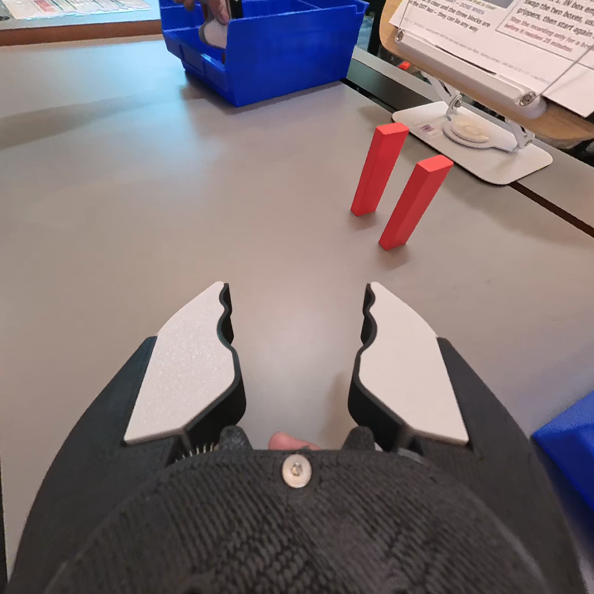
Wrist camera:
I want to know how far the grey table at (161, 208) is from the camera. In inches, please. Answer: The grey table at (161, 208) sits about 10.9 in away.
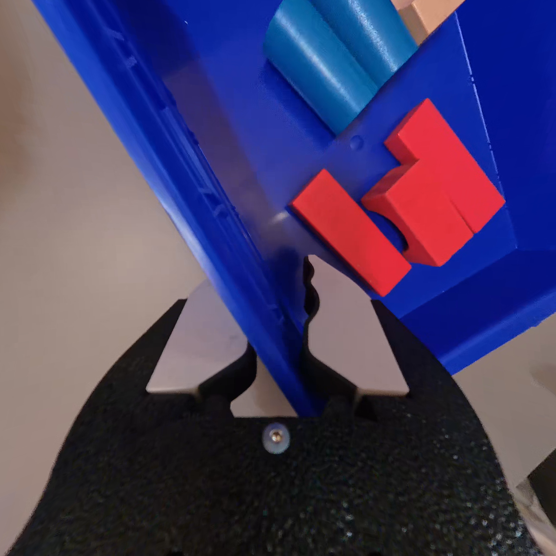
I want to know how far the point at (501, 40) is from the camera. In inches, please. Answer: The point at (501, 40) sits about 5.4 in away.
